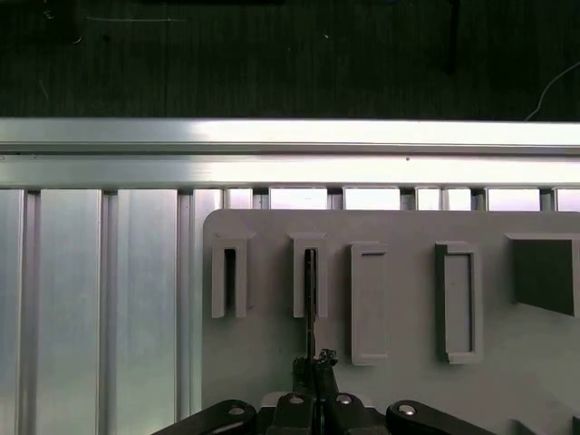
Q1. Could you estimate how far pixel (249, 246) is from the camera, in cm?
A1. roughly 17.2 centimeters

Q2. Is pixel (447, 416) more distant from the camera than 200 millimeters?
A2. nope

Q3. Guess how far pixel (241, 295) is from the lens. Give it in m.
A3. roughly 0.158 meters

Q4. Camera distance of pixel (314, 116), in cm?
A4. roughly 103.5 centimeters

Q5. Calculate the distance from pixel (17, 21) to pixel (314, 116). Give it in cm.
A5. roughly 87.7 centimeters

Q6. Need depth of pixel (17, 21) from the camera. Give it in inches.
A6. roughly 39.5 inches

